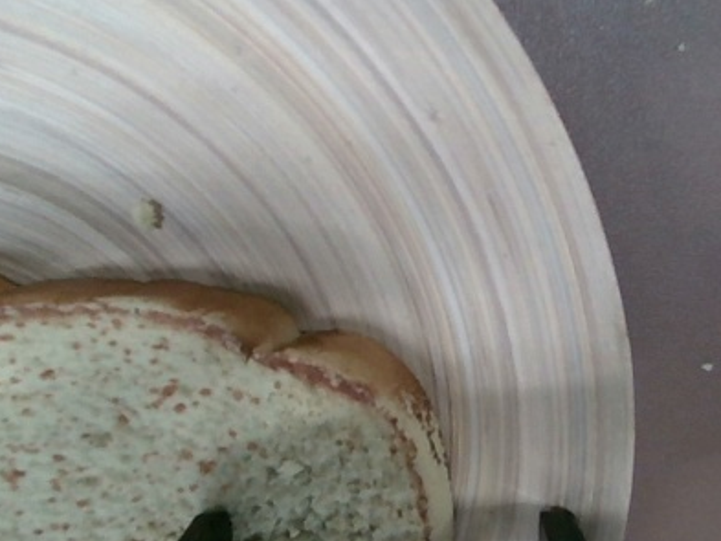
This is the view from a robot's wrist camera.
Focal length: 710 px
[request] What's the z-distance of pixel (400, 248) from the camera?
[reply] 13.4 centimetres
[request] How much distance separates the camera from pixel (501, 496)?
[reply] 14.6 centimetres
[request] Not the pixel distance, the real one: how far is the bread at (61, 426) from pixel (215, 270)?
[reply] 4.3 centimetres
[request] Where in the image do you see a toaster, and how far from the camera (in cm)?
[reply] No toaster in view
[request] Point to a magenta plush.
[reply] Not in frame
